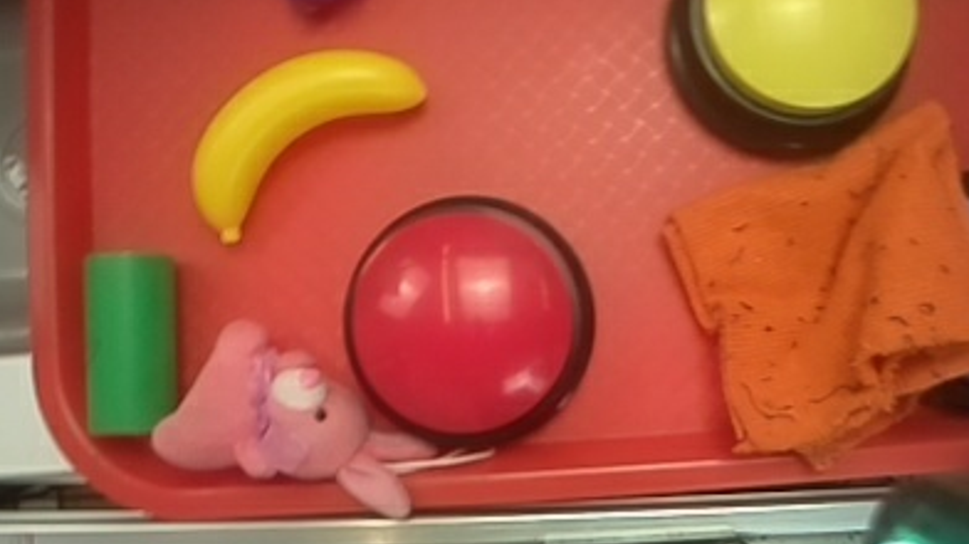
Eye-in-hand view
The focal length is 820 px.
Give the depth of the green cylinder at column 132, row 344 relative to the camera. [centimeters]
Approximately 26.1 cm
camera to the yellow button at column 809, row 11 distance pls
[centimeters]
Approximately 26.1 cm
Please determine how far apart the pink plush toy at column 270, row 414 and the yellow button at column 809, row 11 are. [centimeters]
Approximately 21.6 cm
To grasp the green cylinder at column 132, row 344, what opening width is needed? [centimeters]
Approximately 2.8 cm
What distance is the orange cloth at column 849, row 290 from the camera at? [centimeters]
Approximately 26.4 cm
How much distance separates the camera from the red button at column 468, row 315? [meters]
Approximately 0.257 m
